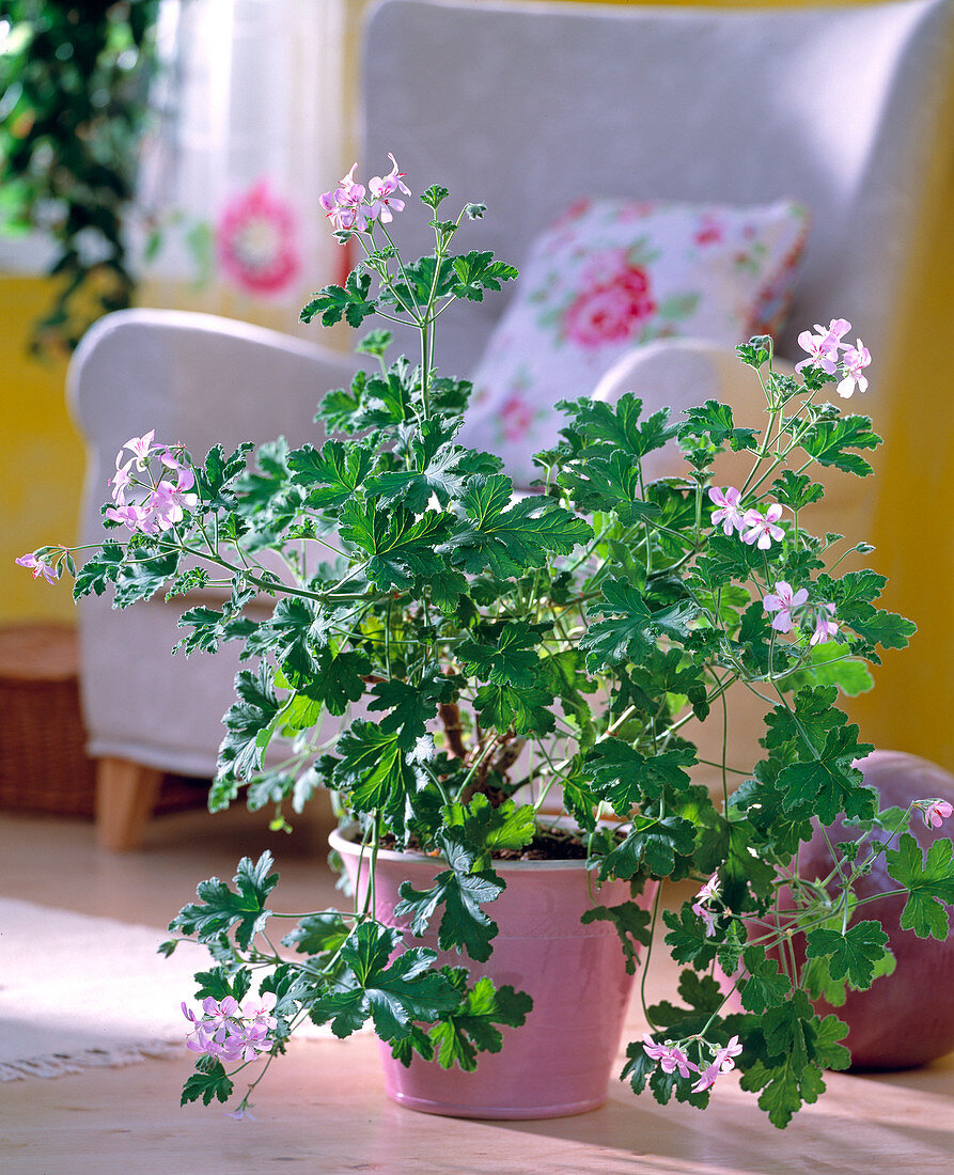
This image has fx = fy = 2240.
Q: Estimate depth: the pink flower pot rim. Tell me briefly.
A: Depth: 1.5 metres.
Q: What depth does the camera see the floral cushion at? Tell me briefly.
A: Its depth is about 2.4 metres.
Q: Length of the floral cushion (longest side)? Tell me briefly.
A: Roughly 0.4 metres.
